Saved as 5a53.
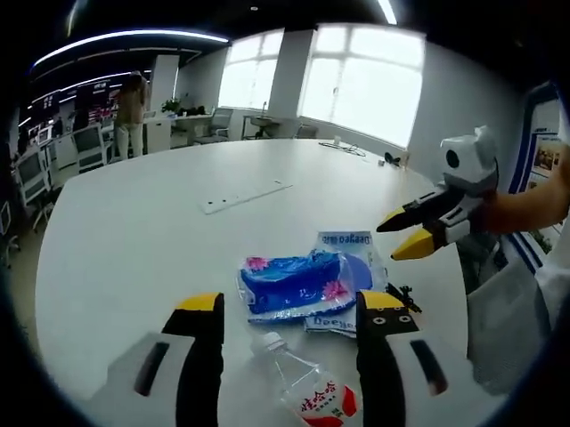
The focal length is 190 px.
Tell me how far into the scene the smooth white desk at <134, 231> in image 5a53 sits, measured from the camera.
10.4 in
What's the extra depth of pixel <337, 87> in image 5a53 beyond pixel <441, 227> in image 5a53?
81.1 in
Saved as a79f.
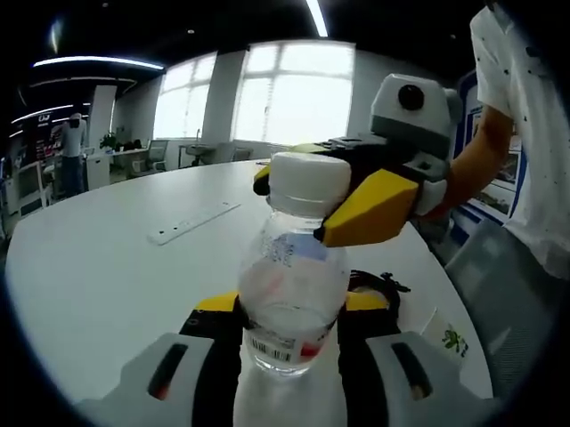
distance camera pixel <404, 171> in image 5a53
53.6 in
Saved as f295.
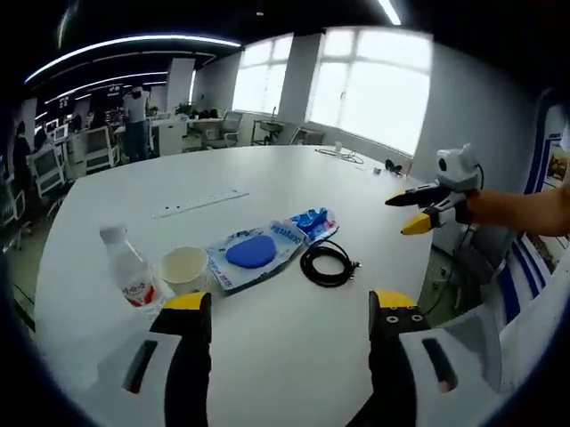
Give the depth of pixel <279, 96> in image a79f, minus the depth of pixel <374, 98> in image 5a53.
16.9 in
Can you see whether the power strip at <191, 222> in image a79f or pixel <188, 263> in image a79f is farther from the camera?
The power strip at <191, 222> in image a79f
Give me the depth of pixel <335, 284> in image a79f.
3.0 in
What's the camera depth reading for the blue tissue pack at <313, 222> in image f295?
18.7 in
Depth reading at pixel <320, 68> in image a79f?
82.8 in
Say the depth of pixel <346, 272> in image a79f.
3.3 in
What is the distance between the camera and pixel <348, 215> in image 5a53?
18.5 in
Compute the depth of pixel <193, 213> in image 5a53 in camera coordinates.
14.0 in
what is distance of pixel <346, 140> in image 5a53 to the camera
94.2 in
